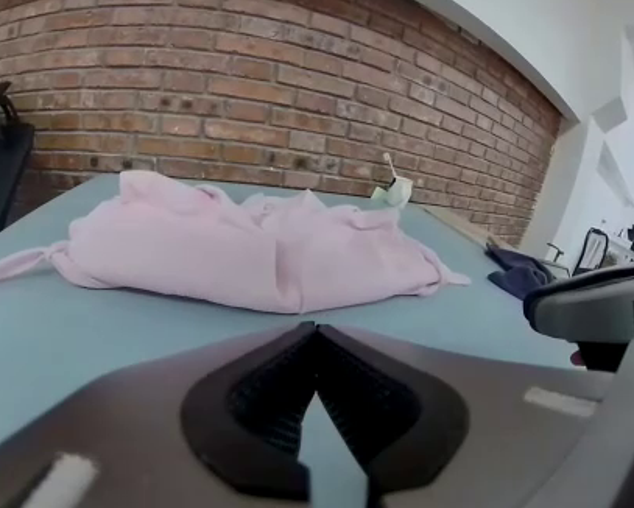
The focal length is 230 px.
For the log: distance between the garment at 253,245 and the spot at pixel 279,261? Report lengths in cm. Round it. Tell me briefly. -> The Euclidean distance from the garment at 253,245 to the spot at pixel 279,261 measures 4cm.
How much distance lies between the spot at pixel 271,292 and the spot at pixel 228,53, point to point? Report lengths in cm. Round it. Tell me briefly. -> The spot at pixel 271,292 and the spot at pixel 228,53 are 61cm apart.
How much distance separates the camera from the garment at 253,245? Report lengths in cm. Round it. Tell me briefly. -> The depth of the garment at 253,245 is 27cm.
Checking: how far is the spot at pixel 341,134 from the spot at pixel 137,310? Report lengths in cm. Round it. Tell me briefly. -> distance from the spot at pixel 341,134 to the spot at pixel 137,310 is roughly 66cm
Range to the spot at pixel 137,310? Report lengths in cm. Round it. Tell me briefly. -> Looking through the camera, the spot at pixel 137,310 is about 20cm away.
